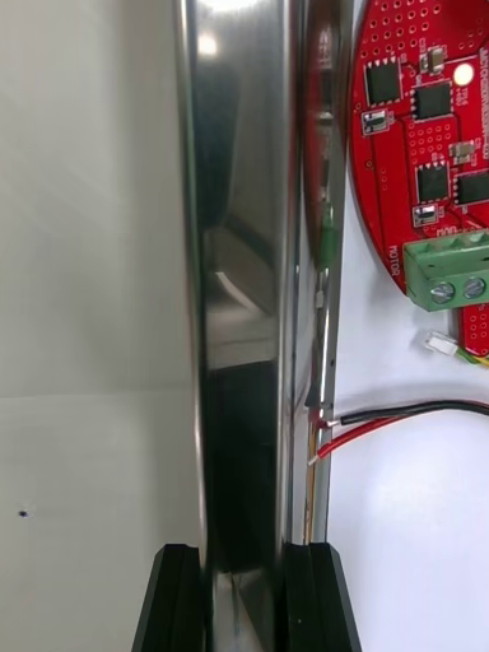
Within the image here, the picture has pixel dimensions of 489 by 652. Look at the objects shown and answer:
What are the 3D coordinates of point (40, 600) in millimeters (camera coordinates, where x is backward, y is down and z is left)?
(-143, 78, 58)

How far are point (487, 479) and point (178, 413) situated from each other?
0.089 metres

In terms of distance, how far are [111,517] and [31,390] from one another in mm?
42

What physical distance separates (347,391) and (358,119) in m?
0.062

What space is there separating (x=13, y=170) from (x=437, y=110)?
0.273 feet

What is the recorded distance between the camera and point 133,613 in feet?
0.488

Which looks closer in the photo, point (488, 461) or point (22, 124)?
point (22, 124)

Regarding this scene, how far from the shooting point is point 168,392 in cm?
11.8

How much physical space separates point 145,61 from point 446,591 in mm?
170

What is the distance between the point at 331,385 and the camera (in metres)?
0.122

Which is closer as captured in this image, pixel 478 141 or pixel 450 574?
pixel 478 141

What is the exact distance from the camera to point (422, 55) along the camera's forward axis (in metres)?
0.093

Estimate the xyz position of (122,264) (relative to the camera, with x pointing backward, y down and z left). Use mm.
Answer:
(-105, -13, 25)

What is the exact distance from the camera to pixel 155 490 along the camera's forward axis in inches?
5.13

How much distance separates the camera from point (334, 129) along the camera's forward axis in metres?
0.098

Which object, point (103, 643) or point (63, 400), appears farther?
point (103, 643)

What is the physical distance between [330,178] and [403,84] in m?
0.022

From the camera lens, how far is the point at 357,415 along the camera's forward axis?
126mm

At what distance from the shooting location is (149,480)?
0.422 feet

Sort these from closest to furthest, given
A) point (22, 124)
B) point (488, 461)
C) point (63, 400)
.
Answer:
1. point (22, 124)
2. point (63, 400)
3. point (488, 461)

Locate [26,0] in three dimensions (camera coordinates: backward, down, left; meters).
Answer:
(-0.083, -0.055, 0.037)

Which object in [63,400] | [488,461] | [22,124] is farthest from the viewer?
[488,461]

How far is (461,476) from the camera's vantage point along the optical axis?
0.139 meters
